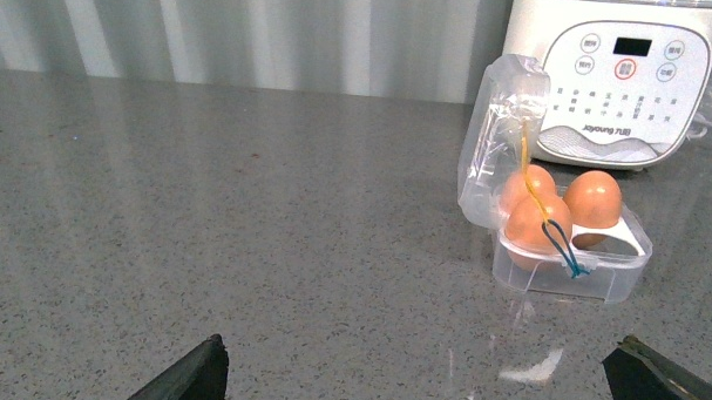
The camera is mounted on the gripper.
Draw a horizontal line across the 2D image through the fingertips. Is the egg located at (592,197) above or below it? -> above
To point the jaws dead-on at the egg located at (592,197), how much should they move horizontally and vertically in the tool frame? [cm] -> 15.1 cm right; 6.5 cm down
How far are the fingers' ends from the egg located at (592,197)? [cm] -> about 28.9 cm
